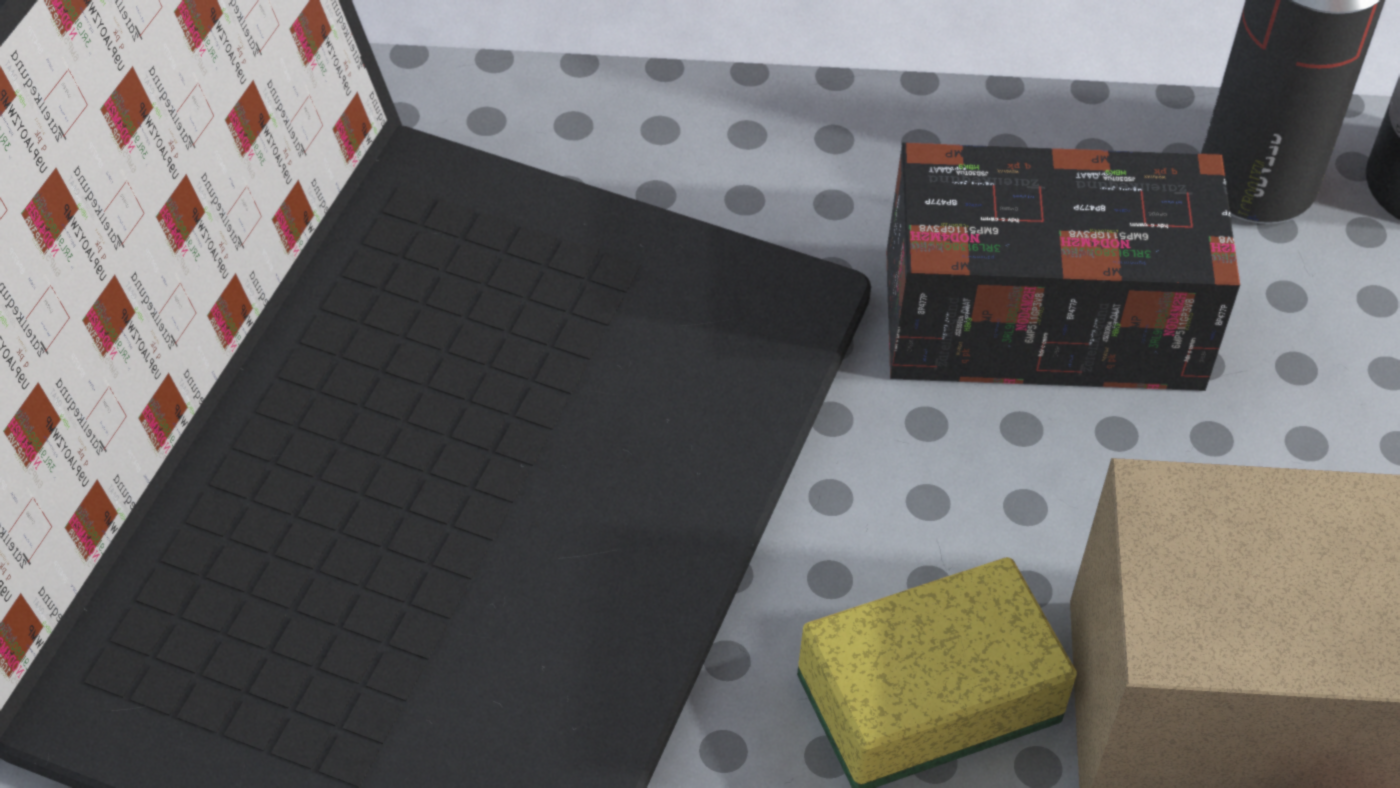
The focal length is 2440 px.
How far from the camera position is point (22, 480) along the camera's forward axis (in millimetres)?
866

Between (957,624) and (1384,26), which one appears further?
(1384,26)

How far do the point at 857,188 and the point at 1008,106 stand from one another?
0.087 meters

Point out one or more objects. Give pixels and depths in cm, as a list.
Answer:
- laptop (359,422): 96.4 cm

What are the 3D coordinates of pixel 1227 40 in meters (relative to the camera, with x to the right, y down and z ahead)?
(0.461, -0.309, 2.138)

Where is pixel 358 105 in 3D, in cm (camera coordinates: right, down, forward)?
(-14.4, -12.2, 103.0)

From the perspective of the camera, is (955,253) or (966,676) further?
(955,253)

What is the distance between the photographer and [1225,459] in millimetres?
983

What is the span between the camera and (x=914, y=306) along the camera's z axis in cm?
96.3

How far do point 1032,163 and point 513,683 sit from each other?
0.296m

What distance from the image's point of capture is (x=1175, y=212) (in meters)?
0.969

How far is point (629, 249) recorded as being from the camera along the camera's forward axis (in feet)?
3.359

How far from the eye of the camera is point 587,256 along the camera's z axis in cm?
101.9

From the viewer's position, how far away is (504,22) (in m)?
2.123

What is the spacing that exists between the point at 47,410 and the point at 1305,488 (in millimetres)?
446

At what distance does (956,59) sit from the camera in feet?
6.934

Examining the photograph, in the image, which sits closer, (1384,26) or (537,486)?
(537,486)

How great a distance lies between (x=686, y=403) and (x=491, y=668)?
14.3 centimetres
